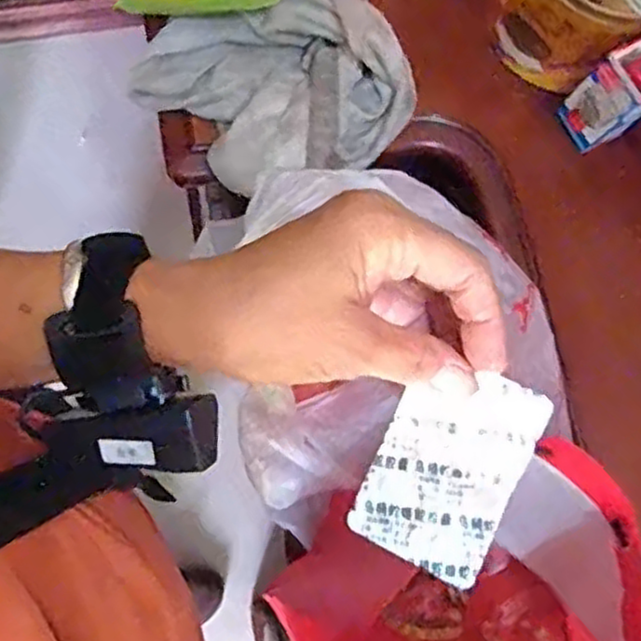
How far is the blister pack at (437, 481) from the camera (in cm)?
31.2
